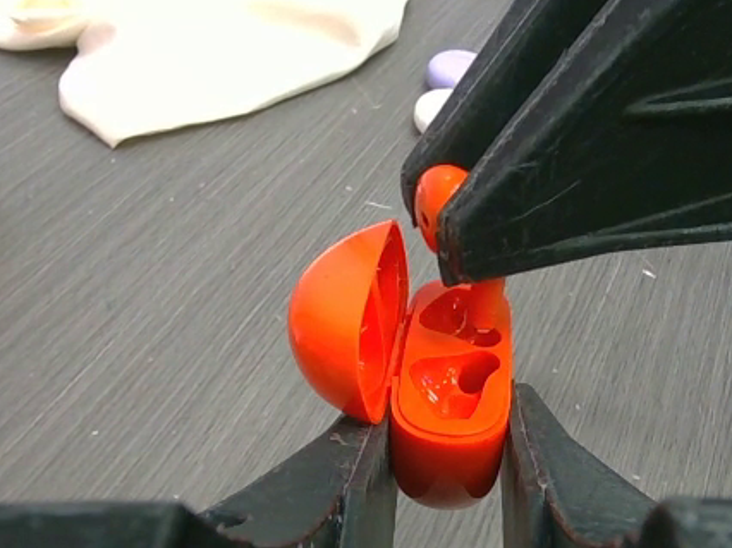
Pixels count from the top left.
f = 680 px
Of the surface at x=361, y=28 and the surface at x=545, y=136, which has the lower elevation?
the surface at x=361, y=28

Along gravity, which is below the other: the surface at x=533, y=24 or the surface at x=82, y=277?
the surface at x=82, y=277

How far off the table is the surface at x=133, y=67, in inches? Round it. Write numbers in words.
one inch

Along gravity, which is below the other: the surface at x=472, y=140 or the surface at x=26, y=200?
the surface at x=26, y=200

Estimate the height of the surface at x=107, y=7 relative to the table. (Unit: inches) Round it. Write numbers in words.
two inches

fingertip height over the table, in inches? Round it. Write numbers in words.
six inches

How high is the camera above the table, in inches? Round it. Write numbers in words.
eleven inches

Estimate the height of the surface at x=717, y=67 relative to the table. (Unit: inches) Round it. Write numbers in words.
nine inches

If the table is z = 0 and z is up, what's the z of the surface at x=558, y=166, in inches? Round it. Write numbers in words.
eight inches

